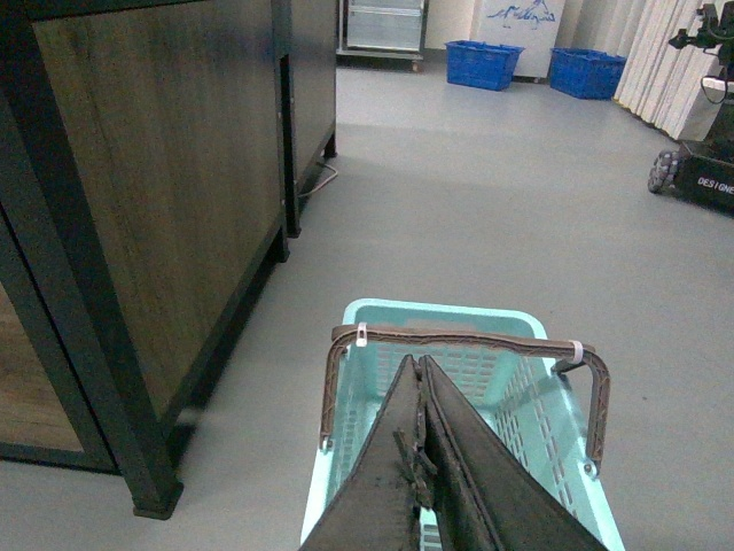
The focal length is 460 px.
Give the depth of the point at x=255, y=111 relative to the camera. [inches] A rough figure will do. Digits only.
33

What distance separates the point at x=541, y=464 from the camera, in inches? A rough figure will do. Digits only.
22

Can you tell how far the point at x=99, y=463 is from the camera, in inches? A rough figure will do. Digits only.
23

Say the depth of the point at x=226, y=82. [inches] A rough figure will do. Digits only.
27

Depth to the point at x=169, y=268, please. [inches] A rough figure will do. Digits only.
22

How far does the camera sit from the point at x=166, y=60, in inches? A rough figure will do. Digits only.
20

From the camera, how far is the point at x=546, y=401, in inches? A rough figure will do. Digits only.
23

